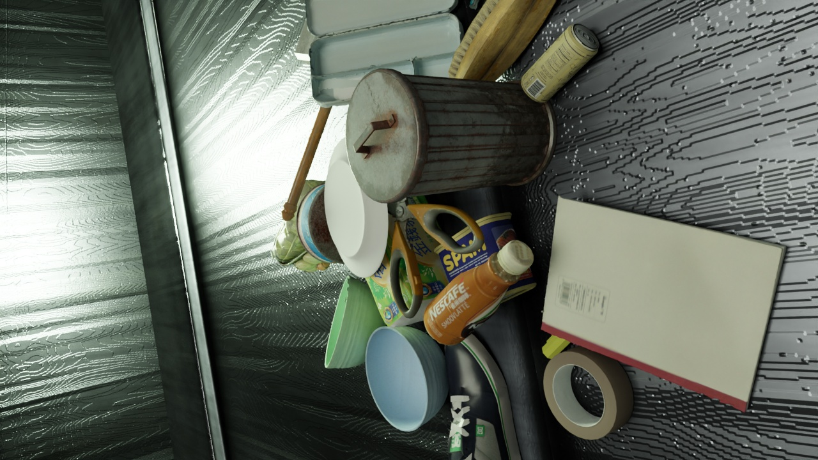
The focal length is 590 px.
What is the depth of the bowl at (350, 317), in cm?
93.6
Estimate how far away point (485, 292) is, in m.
0.615
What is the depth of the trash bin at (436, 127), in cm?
62.4
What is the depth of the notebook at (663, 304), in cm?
55.7
